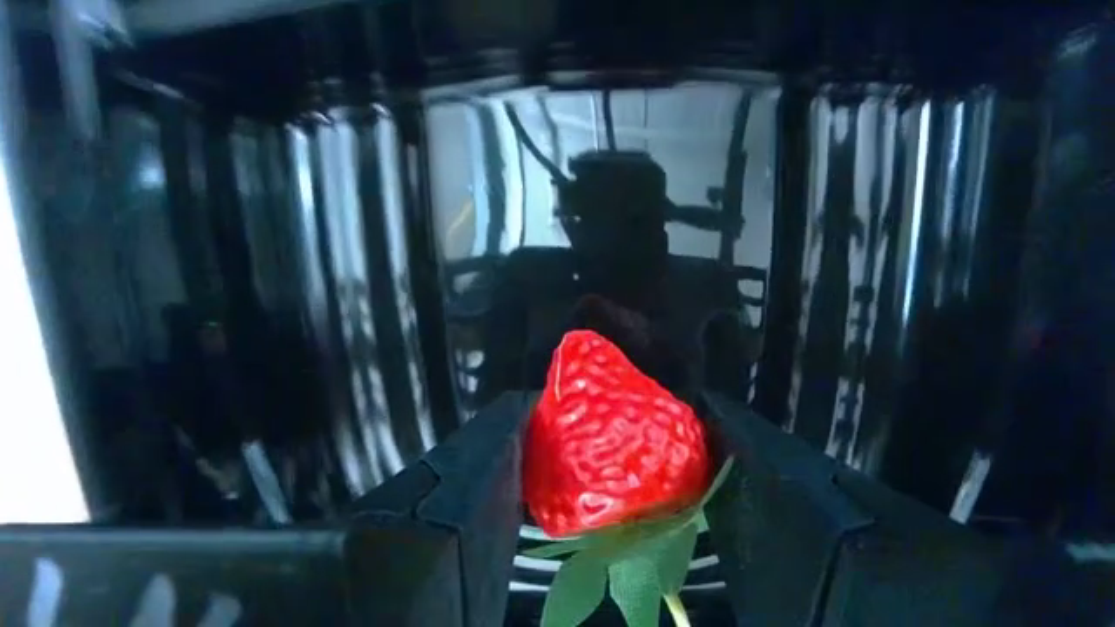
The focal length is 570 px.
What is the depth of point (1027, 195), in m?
0.089
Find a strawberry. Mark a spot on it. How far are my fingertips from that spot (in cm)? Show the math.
Where the fingertips would meet: pixel (614, 418), depth ~ 11.0 cm
Strawberry: pixel (617, 453), depth ~ 8.8 cm
Forward = object depth - fingertip depth = 8.8 - 11.0 = -2.2 cm
Right of the fingertips ~ -0.2 cm
Down from the fingertips ~ 0.2 cm
Distance = sqrt(forward**2 + right**2 + down**2) = sqrt((-2.2)**2 + (-0.2)**2 + 0.2**2) = 2.2 cm
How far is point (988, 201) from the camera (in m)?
0.095
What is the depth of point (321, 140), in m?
0.109
